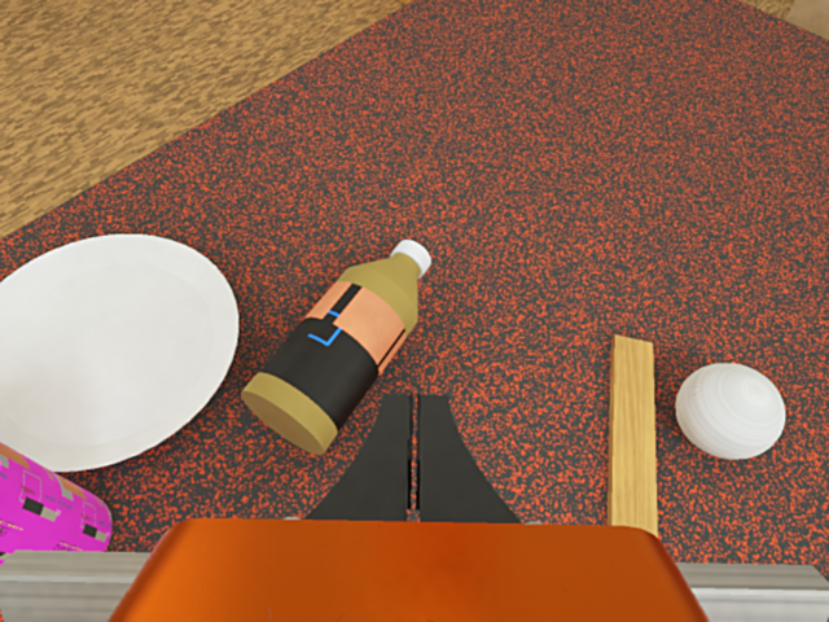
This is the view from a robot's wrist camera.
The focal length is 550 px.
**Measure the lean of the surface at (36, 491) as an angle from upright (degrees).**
0

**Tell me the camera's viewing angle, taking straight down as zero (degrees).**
32

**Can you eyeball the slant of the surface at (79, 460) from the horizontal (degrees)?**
34

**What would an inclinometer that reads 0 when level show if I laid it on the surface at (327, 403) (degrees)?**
44

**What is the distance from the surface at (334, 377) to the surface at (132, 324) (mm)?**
182

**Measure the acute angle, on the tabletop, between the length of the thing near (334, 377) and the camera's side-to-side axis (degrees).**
59

